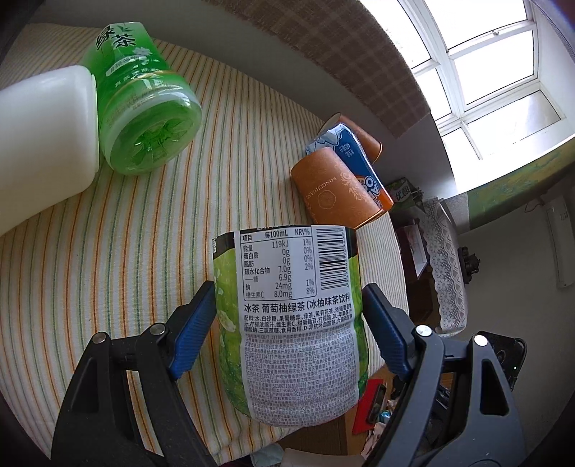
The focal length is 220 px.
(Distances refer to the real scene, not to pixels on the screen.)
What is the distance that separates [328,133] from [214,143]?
0.413 ft

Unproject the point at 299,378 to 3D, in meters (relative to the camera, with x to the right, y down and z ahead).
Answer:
(0.004, 0.056, 0.069)

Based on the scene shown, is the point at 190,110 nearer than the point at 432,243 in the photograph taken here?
Yes

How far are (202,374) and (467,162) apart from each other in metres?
2.073

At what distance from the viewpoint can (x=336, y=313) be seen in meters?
0.080

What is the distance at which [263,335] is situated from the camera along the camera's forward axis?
0.075 m

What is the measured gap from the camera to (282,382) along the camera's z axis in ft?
0.226

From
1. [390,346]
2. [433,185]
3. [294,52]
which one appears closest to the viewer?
[390,346]

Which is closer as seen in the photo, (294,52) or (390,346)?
(390,346)

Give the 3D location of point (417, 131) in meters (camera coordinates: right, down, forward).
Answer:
(0.327, -0.245, 0.457)

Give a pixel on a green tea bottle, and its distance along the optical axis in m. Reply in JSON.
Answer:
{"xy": [144, 111], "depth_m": 0.075}

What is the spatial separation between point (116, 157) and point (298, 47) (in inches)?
11.53

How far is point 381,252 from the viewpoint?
1.092ft

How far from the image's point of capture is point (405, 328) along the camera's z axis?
72 mm

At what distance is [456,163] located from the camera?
1.419m

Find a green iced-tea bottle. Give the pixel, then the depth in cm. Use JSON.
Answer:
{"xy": [291, 316], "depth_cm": 7.6}

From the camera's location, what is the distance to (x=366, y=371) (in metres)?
0.085

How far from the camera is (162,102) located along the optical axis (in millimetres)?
80

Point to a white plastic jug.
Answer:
[43, 140]

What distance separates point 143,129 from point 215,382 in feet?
0.492
